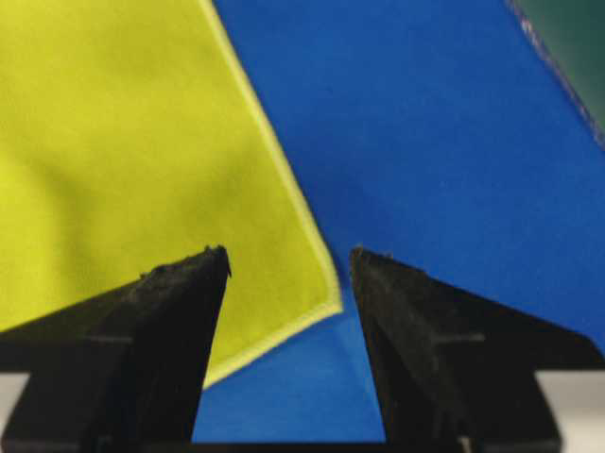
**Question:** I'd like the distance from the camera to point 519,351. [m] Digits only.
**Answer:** 0.085

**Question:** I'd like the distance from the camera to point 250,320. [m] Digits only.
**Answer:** 0.278

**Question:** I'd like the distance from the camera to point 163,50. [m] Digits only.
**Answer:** 0.321

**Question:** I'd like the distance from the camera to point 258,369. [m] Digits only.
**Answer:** 0.274

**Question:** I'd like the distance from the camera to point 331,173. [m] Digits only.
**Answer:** 0.303

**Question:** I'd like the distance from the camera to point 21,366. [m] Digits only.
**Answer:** 0.078

